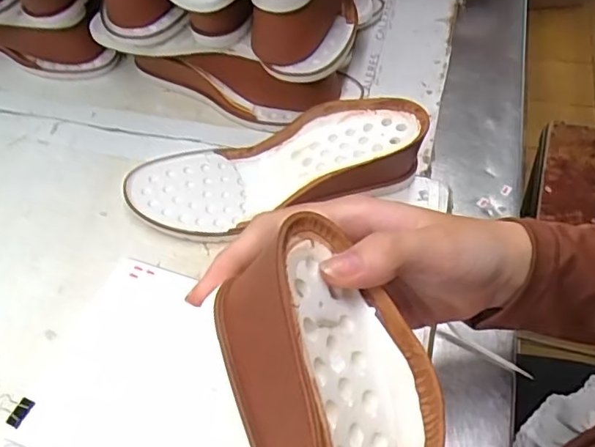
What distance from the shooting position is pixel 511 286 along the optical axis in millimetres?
293

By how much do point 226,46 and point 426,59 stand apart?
0.708ft

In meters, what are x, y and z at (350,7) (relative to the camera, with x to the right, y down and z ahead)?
(0.049, -0.199, 0.508)

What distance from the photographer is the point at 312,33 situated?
0.463 m

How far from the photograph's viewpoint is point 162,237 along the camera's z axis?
457mm

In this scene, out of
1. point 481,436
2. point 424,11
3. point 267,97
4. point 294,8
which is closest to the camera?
point 481,436

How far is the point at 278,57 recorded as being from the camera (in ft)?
1.520

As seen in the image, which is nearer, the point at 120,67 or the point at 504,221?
the point at 504,221

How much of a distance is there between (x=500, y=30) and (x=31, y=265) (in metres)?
0.572

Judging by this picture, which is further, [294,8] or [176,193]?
[176,193]

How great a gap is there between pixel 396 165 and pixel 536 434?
260 millimetres

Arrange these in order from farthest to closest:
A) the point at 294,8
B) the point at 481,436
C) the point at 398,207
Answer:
the point at 294,8 > the point at 481,436 > the point at 398,207

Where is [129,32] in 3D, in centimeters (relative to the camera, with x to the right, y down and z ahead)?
(-15.5, -17.6, 51.0)

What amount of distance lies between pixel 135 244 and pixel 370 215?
25.8cm

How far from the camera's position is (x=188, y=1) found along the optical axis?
441mm

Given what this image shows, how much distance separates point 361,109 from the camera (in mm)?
458

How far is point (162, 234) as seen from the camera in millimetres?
457

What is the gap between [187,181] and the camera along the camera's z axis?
48.6cm

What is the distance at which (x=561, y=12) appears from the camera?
1.829m

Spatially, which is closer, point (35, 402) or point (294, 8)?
point (35, 402)

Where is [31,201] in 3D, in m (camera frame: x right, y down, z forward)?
(-0.237, -0.019, 0.493)

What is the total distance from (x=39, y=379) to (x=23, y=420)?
29 millimetres

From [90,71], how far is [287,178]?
28.0 centimetres
